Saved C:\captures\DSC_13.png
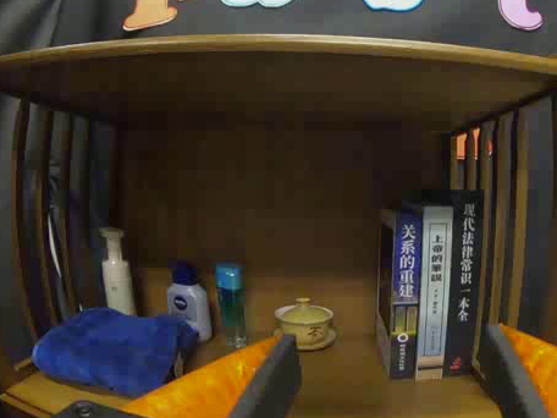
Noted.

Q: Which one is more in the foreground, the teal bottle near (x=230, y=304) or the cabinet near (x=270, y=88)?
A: The cabinet
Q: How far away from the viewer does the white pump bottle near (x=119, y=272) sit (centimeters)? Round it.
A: About 58 cm
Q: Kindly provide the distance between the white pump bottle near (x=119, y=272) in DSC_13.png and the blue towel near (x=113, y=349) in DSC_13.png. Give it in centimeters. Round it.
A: About 18 cm
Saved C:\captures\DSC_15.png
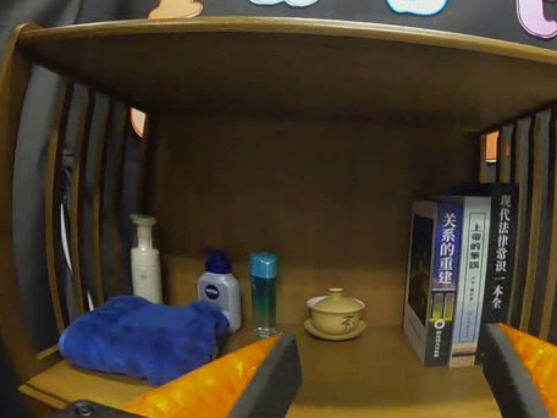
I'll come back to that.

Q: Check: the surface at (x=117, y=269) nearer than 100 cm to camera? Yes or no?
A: Yes
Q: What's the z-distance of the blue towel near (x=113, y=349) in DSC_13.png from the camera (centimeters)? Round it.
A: About 43 cm
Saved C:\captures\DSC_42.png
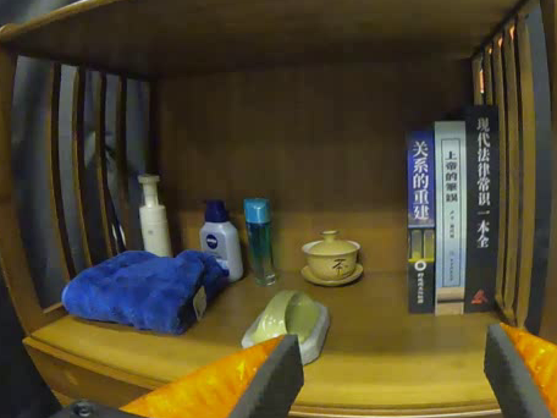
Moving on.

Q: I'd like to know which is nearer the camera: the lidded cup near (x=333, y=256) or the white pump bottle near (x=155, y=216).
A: The lidded cup
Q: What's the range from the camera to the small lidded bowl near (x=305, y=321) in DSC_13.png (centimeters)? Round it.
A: About 54 cm
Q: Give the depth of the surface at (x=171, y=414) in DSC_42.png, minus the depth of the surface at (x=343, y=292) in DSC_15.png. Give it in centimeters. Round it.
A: -53 cm
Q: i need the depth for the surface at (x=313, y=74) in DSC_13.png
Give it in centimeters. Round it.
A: About 32 cm
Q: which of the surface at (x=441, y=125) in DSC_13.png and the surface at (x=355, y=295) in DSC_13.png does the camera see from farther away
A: The surface at (x=355, y=295) in DSC_13.png
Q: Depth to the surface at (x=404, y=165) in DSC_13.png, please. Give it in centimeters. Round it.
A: About 59 cm
